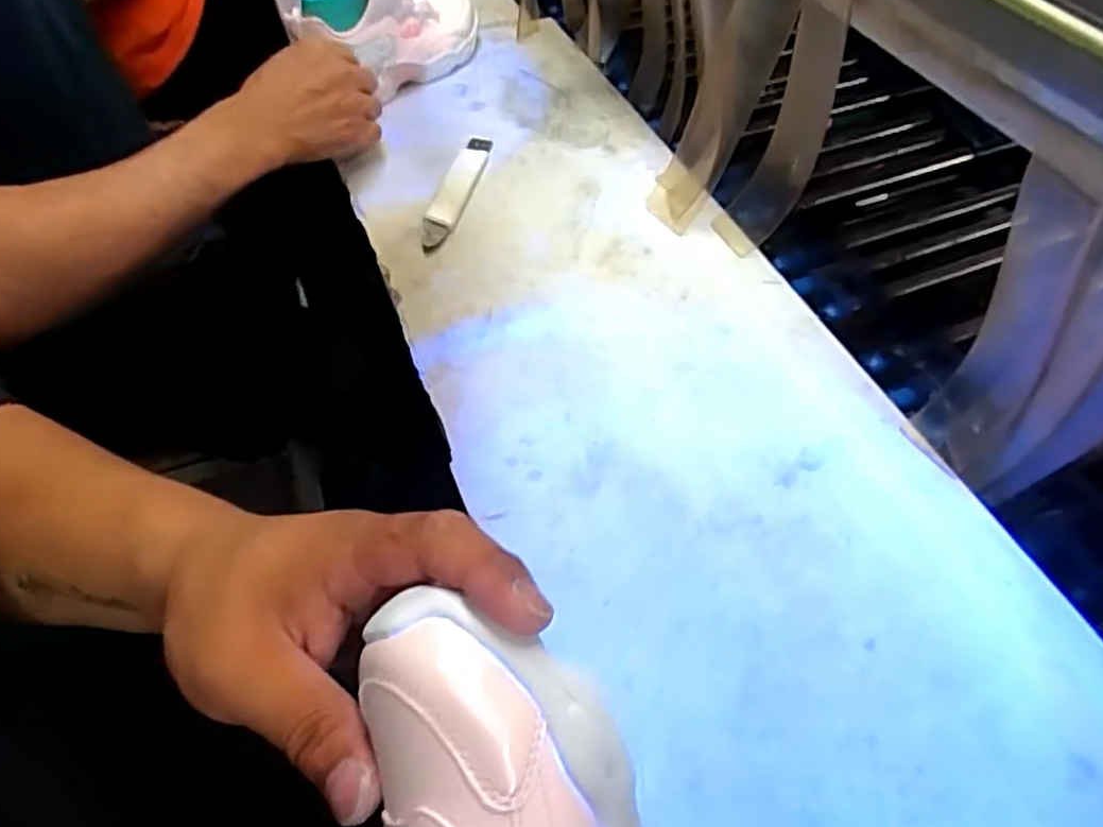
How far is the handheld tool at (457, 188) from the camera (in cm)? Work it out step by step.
Edges: (481, 138), (424, 252)
True size across the view: about 11.3 cm
Size in pixels = sqrt((481 - 424)^2 + (252 - 138)^2) = 127 px
Focal length: about 720 px
Depth = focal length * true size / size in pixels = 720 * 11.3 / 127 = 64.1 cm
